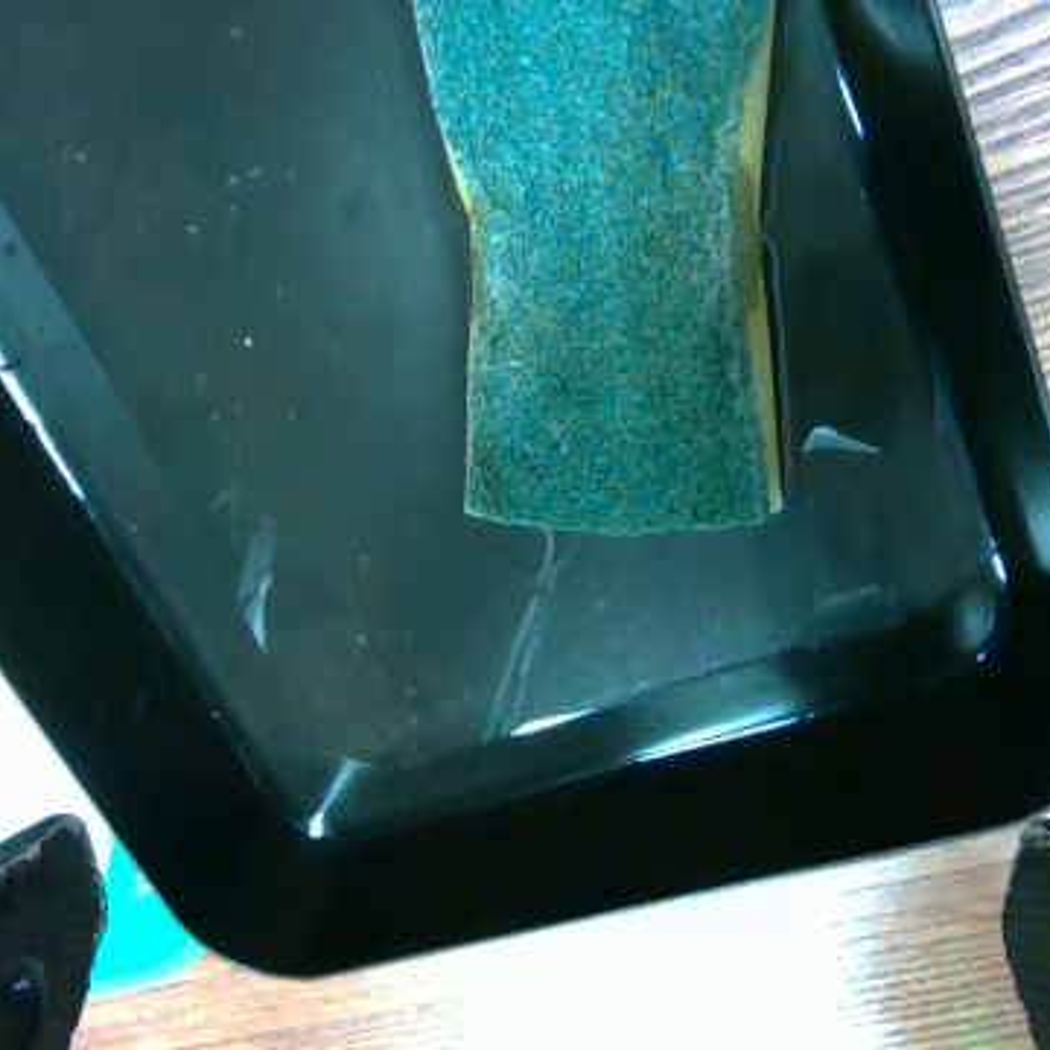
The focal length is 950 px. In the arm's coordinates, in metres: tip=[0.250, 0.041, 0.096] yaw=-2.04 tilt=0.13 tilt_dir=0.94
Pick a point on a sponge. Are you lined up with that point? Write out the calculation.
Sponge: at (616, 293)
Where the gripper would land: (616, 497)
Error right in the picture ≈ 0.001 m
Error up in the picture ≈ 0.045 m
Picture right, in the arm's axes = (cos(yaw), sin(yaw)) = (cos(-2.04), sin(-2.04)) = (-0.452, -0.892)
Picture up, in the arm's axes = (-sin(yaw), cos(yaw)) = (0.892, -0.452)
Move = error right × picture right + error up × picture up = 0.001 × (-0.452, -0.892) + 0.045 × (0.892, -0.452) = (0.040, -0.021) m
Goal = tip + move = (0.250, 0.041) + (0.040, -0.021) = (0.290, 0.020) m
Length of the move = √(0.040² + (-0.021)²) = 0.045 m
Lined up (within 0.02 m)? 0.045 ≥ 0.02, so no
